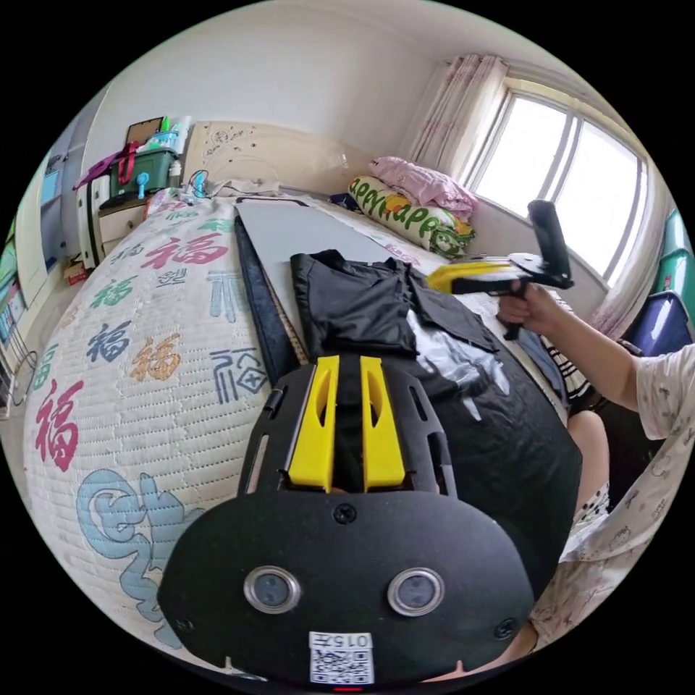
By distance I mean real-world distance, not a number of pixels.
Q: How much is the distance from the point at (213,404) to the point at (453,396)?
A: 35 cm
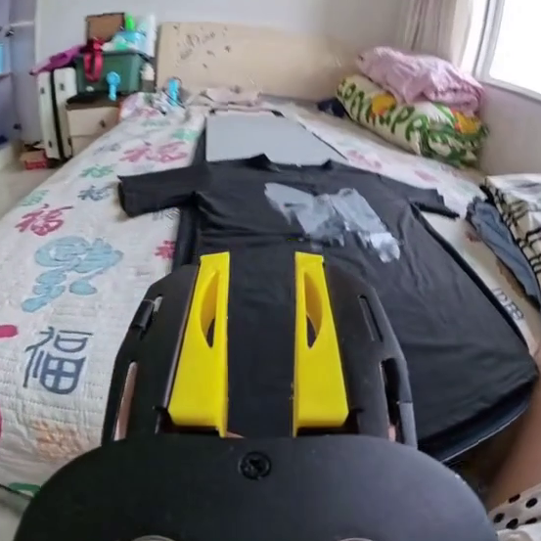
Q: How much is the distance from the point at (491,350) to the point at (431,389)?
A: 16 cm
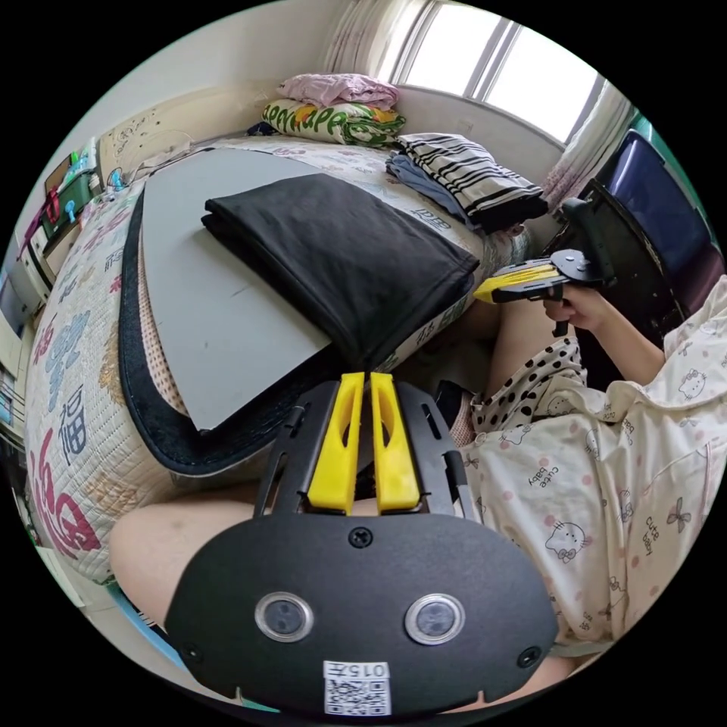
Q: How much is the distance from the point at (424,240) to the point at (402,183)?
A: 55 cm
